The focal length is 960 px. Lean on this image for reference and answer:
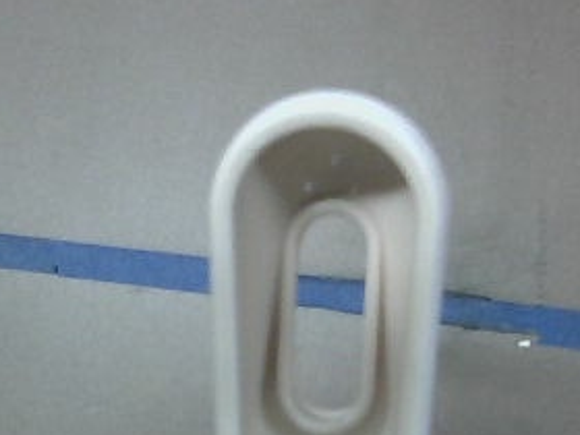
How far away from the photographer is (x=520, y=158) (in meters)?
0.256

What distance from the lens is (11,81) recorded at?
0.286 metres

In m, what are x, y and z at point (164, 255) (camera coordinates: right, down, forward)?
(-0.035, 0.011, 0.267)

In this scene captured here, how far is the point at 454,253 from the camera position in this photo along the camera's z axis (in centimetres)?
25.3

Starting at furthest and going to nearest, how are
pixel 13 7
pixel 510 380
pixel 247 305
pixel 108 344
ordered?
pixel 13 7
pixel 108 344
pixel 510 380
pixel 247 305

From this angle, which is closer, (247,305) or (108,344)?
(247,305)

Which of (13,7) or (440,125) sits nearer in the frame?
(440,125)

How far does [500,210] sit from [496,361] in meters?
0.040

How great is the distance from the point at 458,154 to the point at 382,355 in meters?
0.117

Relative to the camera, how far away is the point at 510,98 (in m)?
0.260

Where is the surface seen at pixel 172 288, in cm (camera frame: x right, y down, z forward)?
(-3.3, 2.0, 26.4)

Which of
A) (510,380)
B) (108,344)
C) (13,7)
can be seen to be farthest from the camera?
(13,7)

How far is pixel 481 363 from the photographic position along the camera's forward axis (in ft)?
0.809

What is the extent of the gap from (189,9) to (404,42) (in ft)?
0.205

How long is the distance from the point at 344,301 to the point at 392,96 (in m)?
0.057

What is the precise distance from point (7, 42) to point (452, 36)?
0.130m

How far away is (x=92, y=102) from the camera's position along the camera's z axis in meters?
0.280

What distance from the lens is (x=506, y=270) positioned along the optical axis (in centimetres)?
25.0

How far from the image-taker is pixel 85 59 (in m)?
0.283

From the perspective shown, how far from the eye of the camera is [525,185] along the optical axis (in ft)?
0.835

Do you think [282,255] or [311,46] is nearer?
[282,255]

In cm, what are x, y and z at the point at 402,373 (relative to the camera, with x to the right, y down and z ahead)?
(1.6, 2.3, 13.8)

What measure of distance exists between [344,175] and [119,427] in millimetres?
140
